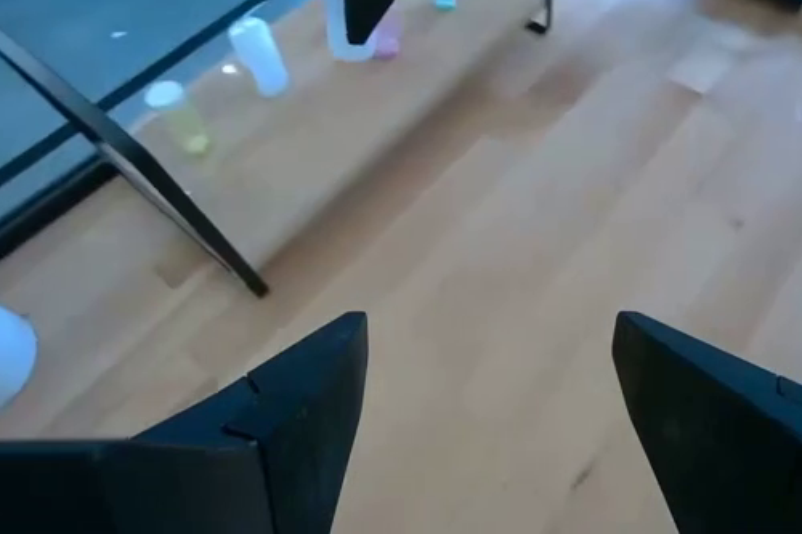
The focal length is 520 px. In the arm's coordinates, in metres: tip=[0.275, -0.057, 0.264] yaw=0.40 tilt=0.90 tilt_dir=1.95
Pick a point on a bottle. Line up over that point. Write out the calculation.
Bottle: at (337, 15)
Going straight down, the gripper lands at: (447, 496)
Error right in the image ≈ -0.074 m
Error up in the image ≈ 0.264 m
Image right, in the arm's axes = (cos(yaw), sin(yaw)) = (cos(0.40), sin(0.40)) = (0.921, 0.389)
Image up, in the arm's axes = (-sin(yaw), cos(yaw)) = (-0.389, 0.921)
Move = error right * image right + error up * image up = -0.074 * (0.921, 0.389) + 0.264 * (-0.389, 0.921) = (-0.171, 0.214) m
New position = tip + move = (0.275, -0.057) + (-0.171, 0.214) = (0.104, 0.157) m
Length of the move = sqrt((-0.171)^2 + 0.214^2) = 0.274 m
Lined up before moving (within 0.02 m)? 0.274 >= 0.02, so no
